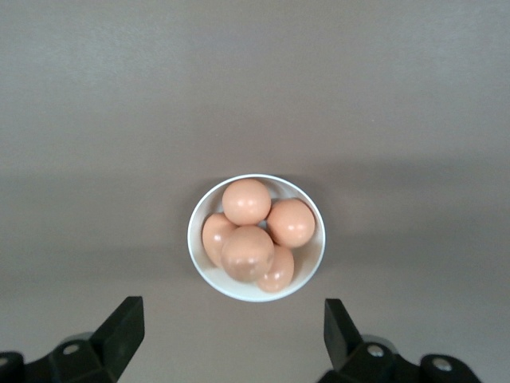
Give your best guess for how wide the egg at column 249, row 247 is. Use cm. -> ~4.0 cm
